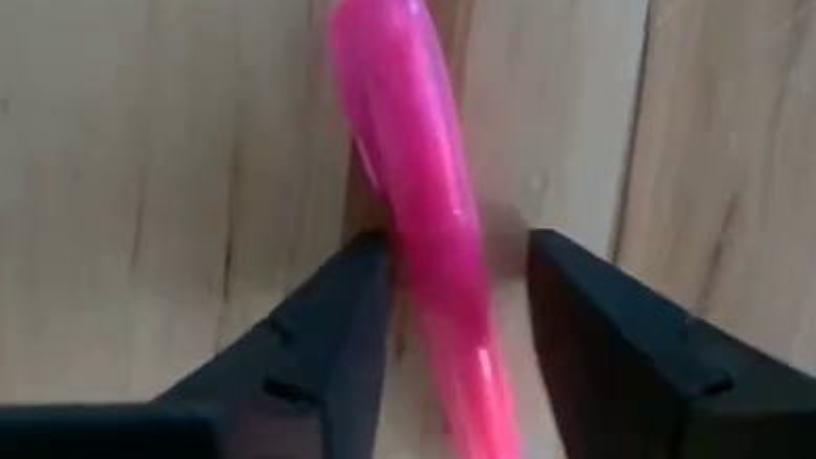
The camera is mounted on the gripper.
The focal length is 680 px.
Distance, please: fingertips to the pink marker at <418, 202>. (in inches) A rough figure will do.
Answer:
1 in
